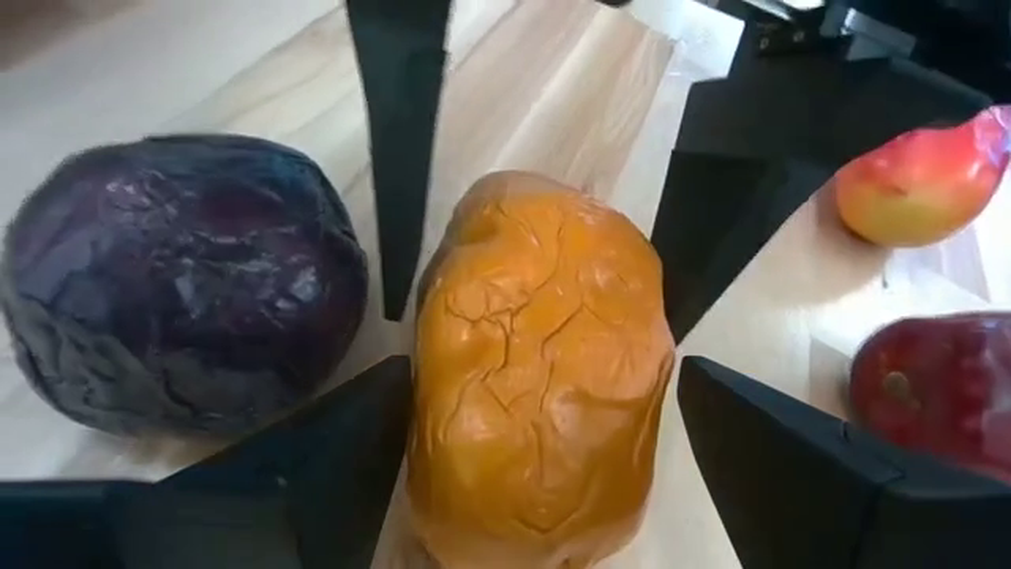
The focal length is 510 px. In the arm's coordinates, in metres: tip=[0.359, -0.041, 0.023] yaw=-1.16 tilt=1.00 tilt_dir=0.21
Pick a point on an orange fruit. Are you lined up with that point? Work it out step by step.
Orange fruit: at (537, 364)
Spot straight below the gripper: (556, 379)
Offset right in the picture ≈ -0.011 m
Offset up in the picture ≈ -0.008 m (measured in the arm's xy plane; from this camera angle, the point appears above the landing spot)
Picture right, in the arm's axes = (cos(yaw), sin(yaw)) = (cos(-1.16), sin(-1.16)) = (0.399, -0.917)
Picture up, in the arm's axes = (-sin(yaw), cos(yaw)) = (0.917, 0.399)
Move = offset right × picture right + offset up × picture up = -0.011 × (0.399, -0.917) + (-0.008) × (0.917, 0.399) = (-0.012, 0.007) m
New position = tip + move = (0.359, -0.041) + (-0.012, 0.007) = (0.347, -0.034) m
Length of the move = √((-0.012)² + 0.007²) = 0.014 m
Lined up (within 0.02 m)? 0.014 < 0.02, so yes
